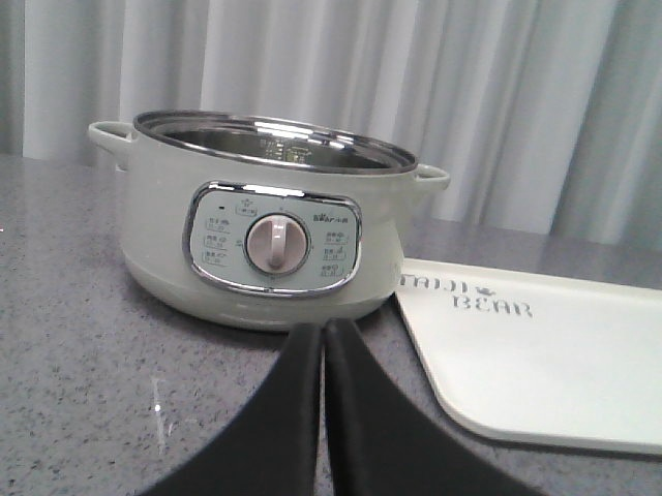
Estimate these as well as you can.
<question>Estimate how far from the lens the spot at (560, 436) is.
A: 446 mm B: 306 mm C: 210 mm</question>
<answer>B: 306 mm</answer>
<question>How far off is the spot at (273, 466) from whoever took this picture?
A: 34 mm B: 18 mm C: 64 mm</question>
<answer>C: 64 mm</answer>
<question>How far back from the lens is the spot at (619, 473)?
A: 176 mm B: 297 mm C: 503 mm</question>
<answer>B: 297 mm</answer>
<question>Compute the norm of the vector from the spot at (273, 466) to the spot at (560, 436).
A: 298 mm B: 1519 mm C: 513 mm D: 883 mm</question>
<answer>A: 298 mm</answer>
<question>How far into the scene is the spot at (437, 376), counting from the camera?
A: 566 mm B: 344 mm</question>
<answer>B: 344 mm</answer>
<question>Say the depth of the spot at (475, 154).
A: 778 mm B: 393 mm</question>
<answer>A: 778 mm</answer>
